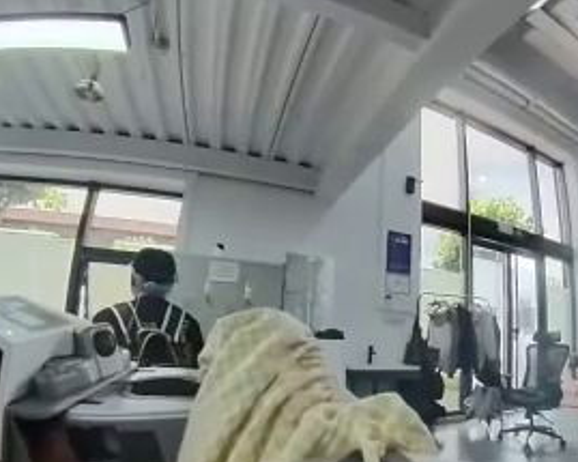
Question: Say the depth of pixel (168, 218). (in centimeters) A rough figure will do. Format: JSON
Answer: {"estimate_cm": 332}

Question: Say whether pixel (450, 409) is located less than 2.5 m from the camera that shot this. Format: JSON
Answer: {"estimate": false}

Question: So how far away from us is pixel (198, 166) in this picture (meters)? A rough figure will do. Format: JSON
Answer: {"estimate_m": 3.09}

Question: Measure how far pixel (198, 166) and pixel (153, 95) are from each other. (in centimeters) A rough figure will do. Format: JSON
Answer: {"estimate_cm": 81}

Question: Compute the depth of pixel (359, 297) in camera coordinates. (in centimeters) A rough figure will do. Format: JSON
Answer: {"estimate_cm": 310}

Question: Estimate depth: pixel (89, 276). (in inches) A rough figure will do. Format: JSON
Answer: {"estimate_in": 119}

